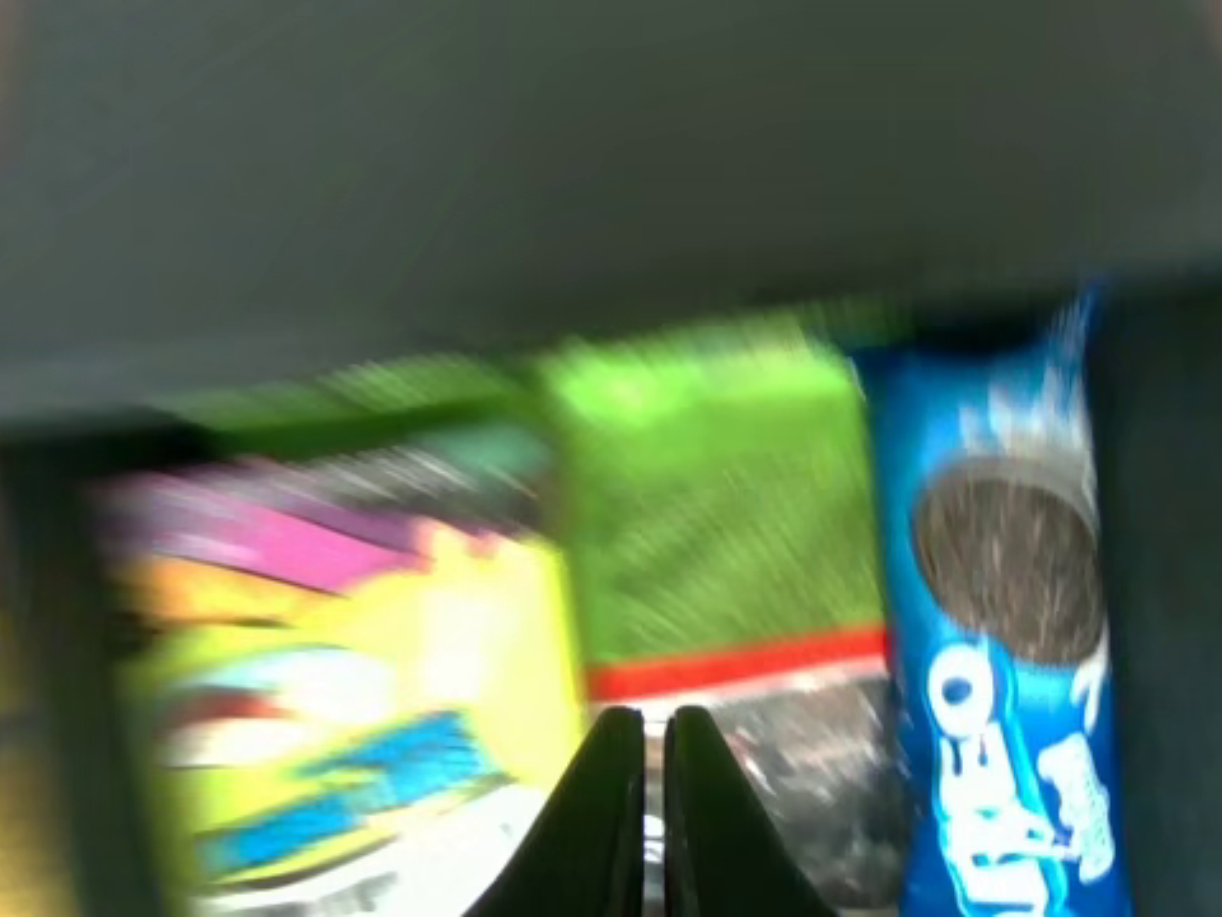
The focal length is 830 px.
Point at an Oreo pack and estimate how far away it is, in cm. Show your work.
Position in the image: (983, 462)
Endpoints: (894, 618), (1100, 605)
Apparent size = √((1100 - 894)² + (618 - 605)²) = 206 px
True size ≈ 3.7 cm
Depth = focal length × true size / apparent size = 830 × 3.7 / 206 = 14.9 cm
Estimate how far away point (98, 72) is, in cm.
14.7
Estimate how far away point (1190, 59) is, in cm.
11.6
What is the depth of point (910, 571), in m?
0.157
